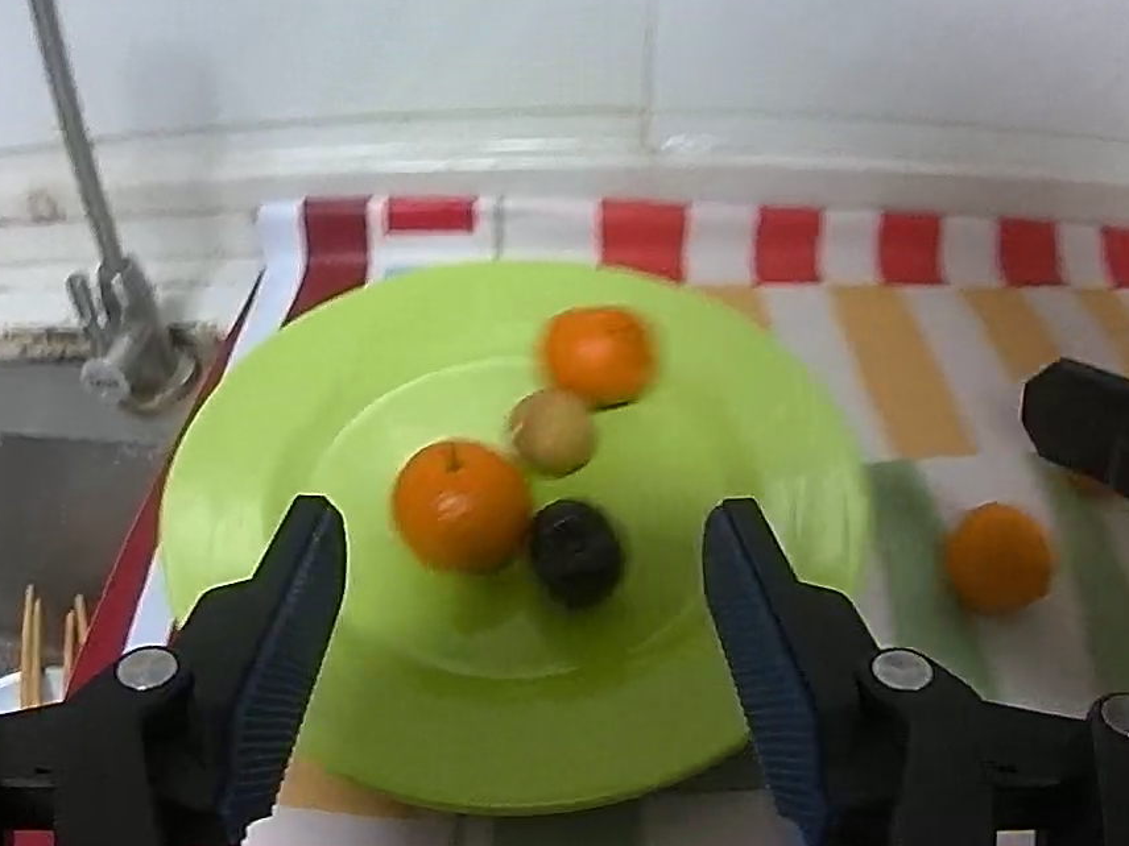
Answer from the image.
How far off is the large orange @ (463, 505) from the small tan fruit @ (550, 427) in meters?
0.04 m
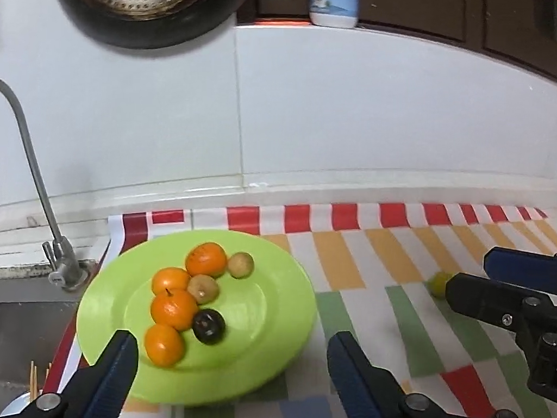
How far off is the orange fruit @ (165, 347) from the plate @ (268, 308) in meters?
0.10 m
